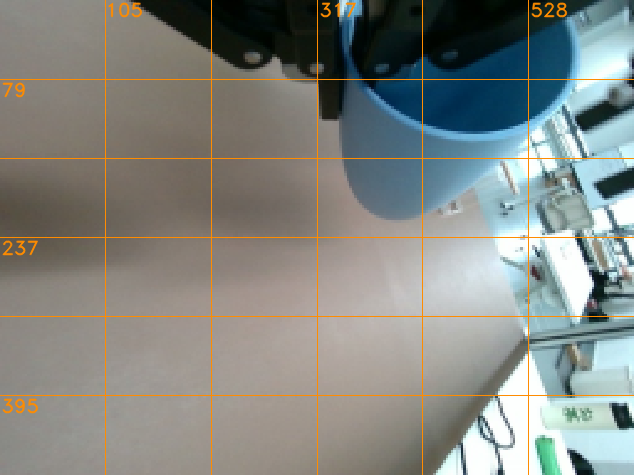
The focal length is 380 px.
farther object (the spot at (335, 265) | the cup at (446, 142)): The spot at (335, 265).
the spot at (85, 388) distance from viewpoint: 0.295 meters.
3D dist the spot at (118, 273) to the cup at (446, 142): 0.320 meters.
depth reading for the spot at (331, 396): 0.492 meters.
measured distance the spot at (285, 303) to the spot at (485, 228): 1.007 meters.
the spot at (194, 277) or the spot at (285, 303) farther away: The spot at (285, 303).
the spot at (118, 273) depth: 0.341 meters.
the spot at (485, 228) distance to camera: 1.278 meters.
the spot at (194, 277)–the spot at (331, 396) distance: 0.239 meters.
